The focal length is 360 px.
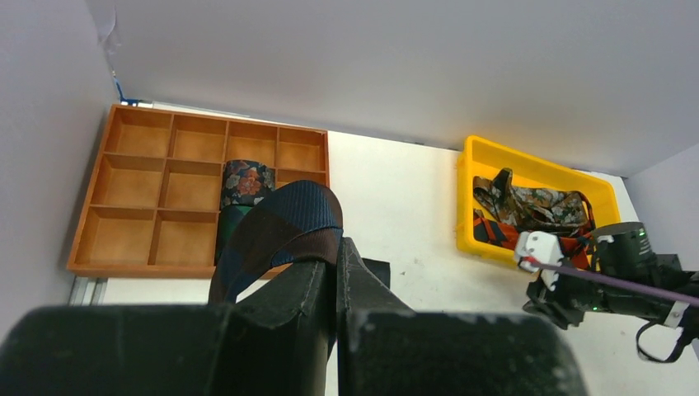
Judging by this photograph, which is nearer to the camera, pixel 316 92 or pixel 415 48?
pixel 415 48

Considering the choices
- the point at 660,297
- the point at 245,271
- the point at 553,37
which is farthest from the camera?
the point at 553,37

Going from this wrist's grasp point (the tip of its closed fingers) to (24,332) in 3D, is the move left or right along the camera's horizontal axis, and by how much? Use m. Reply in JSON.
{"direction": "left", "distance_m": 0.024}

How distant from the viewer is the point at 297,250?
117 mm

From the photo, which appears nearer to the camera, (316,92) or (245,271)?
(245,271)

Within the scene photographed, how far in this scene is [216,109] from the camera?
2.162 feet

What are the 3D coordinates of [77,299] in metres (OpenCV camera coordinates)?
(-0.372, 0.134, 0.485)

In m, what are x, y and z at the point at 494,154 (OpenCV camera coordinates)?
(0.314, -0.102, 0.757)

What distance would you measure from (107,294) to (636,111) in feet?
3.207

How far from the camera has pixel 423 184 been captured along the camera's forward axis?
28.38 inches

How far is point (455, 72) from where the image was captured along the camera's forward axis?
0.594 meters

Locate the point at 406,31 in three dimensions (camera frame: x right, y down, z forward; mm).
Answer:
(87, -250, 521)

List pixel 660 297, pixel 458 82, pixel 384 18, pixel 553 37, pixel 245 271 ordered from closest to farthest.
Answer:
pixel 245 271
pixel 660 297
pixel 384 18
pixel 553 37
pixel 458 82

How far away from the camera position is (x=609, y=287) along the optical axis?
0.447m

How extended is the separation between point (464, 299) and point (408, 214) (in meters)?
0.184

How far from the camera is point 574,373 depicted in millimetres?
30

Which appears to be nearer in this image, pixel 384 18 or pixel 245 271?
pixel 245 271

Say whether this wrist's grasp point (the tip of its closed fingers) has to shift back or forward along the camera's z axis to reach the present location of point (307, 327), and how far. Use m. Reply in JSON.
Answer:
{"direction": "back", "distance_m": 0.077}

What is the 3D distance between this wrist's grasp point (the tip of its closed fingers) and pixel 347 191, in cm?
51.5

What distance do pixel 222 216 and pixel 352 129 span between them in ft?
1.085

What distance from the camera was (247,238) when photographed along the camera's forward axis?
0.136 m

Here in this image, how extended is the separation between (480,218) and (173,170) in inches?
21.91

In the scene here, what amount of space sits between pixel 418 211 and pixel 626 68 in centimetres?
42.5

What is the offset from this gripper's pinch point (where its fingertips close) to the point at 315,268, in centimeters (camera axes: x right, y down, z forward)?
(-0.4, 0.2, -4.7)

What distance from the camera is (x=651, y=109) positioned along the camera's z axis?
69.3 centimetres

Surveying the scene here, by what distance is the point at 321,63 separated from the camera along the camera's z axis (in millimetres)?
569

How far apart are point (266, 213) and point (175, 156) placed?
20.42 inches
